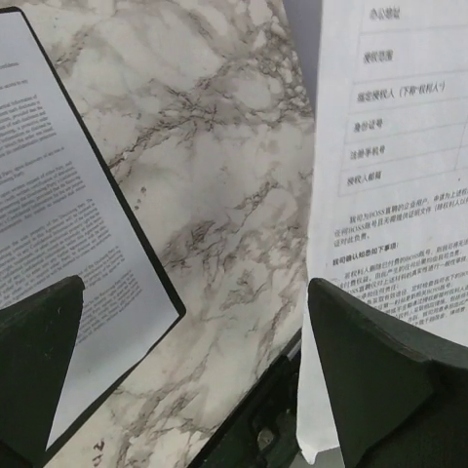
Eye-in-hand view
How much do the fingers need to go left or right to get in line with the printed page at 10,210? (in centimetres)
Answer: left by 14.2 centimetres
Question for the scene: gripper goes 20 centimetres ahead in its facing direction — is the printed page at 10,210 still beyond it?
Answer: no
